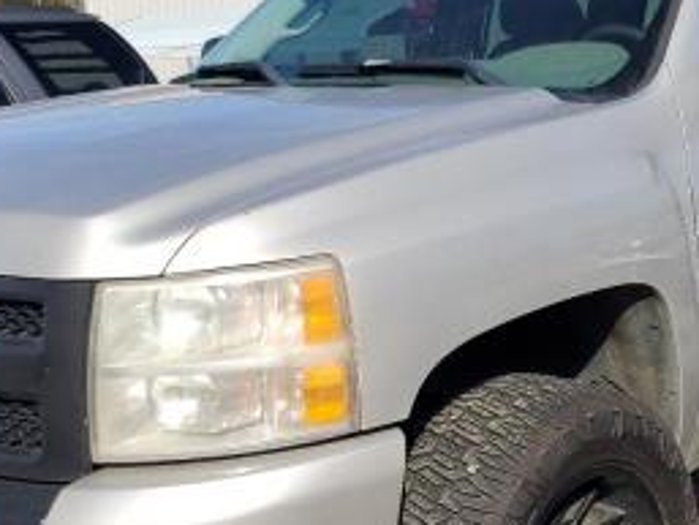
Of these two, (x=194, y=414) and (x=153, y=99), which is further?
(x=153, y=99)

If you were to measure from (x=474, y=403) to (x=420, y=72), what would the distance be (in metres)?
1.07

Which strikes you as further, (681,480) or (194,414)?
(681,480)

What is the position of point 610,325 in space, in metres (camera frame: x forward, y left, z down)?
(3.13, -0.58, 0.14)

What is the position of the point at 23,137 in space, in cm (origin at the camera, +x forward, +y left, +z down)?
(312, 69, -27)

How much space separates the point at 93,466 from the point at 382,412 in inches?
19.3

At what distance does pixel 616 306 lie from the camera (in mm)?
3080

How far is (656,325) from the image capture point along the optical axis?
3125 mm

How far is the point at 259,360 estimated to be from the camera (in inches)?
92.9

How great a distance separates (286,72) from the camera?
384 cm

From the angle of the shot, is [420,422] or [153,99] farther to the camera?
[153,99]

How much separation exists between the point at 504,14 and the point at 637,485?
1.34m

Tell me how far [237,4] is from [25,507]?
27.8 m

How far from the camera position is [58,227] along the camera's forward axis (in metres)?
2.45

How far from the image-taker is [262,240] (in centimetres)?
239

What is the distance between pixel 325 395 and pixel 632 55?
1347 millimetres

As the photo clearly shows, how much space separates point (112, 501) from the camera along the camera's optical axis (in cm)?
233

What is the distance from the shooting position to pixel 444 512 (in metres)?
2.55

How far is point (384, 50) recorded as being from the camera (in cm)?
376

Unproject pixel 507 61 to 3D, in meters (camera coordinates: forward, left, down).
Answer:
(3.47, -0.39, -0.49)

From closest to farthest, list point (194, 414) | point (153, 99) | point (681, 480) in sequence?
1. point (194, 414)
2. point (681, 480)
3. point (153, 99)

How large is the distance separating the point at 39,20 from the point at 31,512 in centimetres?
594

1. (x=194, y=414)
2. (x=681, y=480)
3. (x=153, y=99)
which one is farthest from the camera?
(x=153, y=99)
